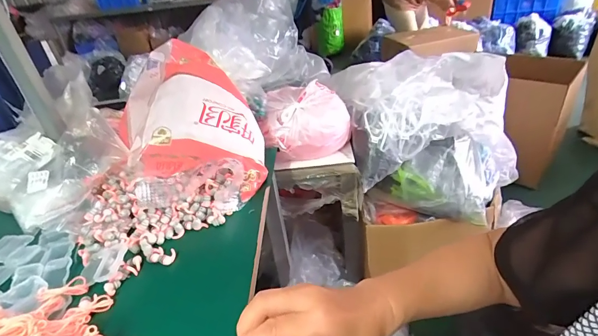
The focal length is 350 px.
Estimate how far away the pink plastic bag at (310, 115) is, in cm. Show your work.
Opposite edges: (259, 122), (350, 123)
Real size: about 22.6 cm
Size in pixels = sqrt((350 - 259)^2 + (123 - 122)^2) = 91 px
Distance = focal length * real size / size in pixels = 350 * 22.6 / 91 = 86.9 cm
